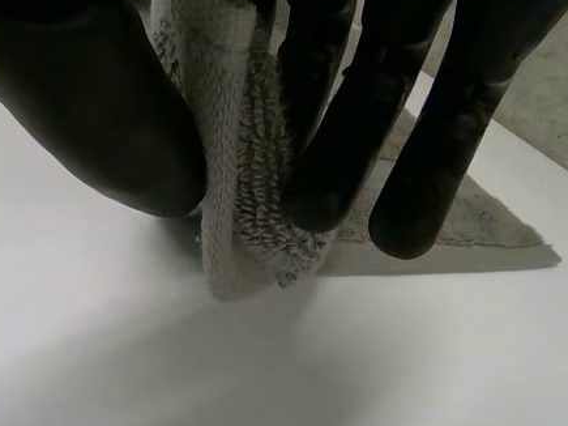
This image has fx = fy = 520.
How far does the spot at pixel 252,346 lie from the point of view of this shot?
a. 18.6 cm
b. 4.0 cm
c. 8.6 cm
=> a.
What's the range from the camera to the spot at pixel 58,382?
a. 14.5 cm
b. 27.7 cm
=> a.
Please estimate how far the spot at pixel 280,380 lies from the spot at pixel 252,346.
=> 1.6 cm
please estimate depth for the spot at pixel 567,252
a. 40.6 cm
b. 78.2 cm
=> a.
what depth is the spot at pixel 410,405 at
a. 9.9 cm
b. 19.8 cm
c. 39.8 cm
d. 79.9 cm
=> b.
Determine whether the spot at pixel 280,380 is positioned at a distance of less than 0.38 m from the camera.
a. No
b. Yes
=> b.
